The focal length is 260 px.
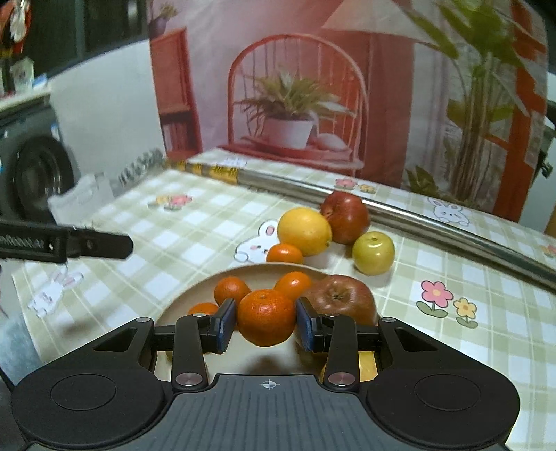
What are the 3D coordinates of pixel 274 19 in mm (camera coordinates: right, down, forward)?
(16, -584, 492)

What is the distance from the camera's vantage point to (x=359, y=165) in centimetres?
65.8

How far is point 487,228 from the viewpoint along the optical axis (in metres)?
0.327

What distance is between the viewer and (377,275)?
10.66 inches

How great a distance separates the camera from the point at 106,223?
391mm

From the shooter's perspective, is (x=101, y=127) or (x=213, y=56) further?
(x=101, y=127)

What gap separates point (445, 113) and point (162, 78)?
0.886m

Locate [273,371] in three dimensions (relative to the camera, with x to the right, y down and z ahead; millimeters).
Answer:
(5, 101, 187)

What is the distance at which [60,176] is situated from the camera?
105.0cm

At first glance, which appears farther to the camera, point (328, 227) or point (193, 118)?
point (193, 118)

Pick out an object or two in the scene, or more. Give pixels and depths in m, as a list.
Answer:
- brownish red apple (342, 298): 0.174 m
- bowl (195, 291): 0.234 m
- loose mandarin (285, 253): 0.265 m
- lemon (305, 231): 0.273 m
- green apple (374, 253): 0.250 m

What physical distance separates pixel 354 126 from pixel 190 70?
21.23 inches

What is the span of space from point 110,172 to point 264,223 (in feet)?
4.282

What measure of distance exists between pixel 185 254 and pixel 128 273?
0.078m

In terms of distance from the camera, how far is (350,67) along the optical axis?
0.504m

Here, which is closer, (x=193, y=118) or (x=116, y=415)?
(x=116, y=415)

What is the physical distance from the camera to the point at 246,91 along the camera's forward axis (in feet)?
2.170

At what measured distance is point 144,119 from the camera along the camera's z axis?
1.158 meters
